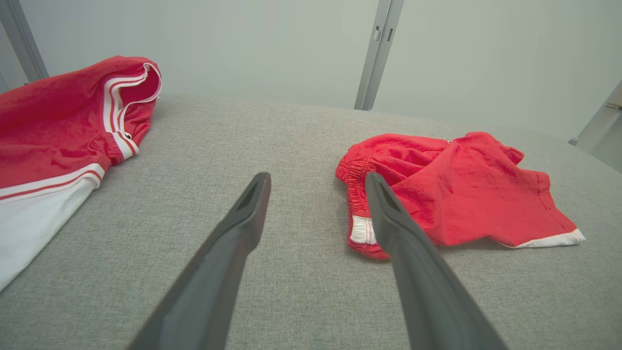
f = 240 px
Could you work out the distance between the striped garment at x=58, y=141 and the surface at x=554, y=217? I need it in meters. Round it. ~0.54 m
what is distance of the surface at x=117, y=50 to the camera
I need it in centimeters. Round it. Maybe 59 cm.
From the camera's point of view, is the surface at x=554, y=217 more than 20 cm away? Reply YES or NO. YES
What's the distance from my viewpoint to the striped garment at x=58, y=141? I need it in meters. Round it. Around 0.23 m.
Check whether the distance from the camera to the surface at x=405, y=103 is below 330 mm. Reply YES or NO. NO
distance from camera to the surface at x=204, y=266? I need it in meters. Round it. The camera is 0.07 m from the surface at x=204, y=266.
